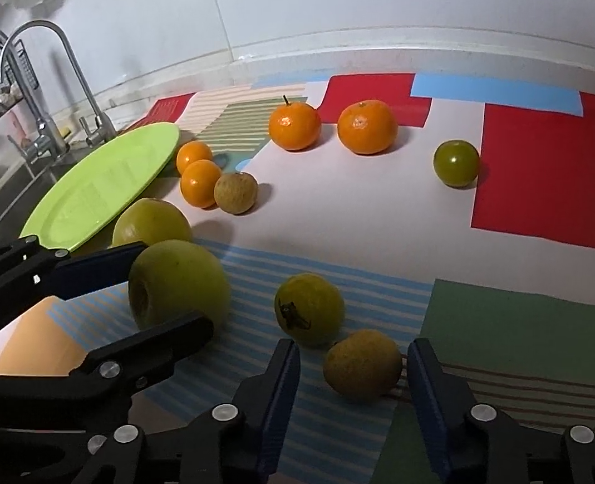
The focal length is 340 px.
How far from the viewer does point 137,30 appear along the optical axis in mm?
416

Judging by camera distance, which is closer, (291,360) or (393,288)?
(291,360)

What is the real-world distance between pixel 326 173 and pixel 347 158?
21 mm

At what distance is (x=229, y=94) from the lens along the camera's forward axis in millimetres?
392

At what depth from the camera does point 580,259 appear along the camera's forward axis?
0.128m

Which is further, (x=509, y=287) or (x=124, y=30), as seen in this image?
(x=124, y=30)

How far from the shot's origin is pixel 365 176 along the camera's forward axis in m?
0.217

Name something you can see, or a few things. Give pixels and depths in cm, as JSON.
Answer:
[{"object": "small dark green round fruit", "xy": [457, 164], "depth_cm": 17.6}, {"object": "dark dried calyx", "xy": [290, 314], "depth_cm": 13.1}, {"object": "small tan rough-skinned fruit", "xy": [360, 363], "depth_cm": 10.8}]

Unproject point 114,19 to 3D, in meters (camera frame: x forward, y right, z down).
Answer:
(0.413, -0.314, -0.355)

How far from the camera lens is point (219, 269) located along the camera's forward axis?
150 mm

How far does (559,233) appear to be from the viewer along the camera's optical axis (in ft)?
0.468

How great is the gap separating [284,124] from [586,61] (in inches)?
11.10

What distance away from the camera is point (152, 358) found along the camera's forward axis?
11.0 centimetres

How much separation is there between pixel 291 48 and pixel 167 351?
1.159 feet

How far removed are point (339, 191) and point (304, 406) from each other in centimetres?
13.4

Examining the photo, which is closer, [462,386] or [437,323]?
[462,386]

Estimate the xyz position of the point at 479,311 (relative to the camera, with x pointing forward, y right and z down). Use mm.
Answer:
(130, 77, 30)

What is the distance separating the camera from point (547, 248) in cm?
13.9
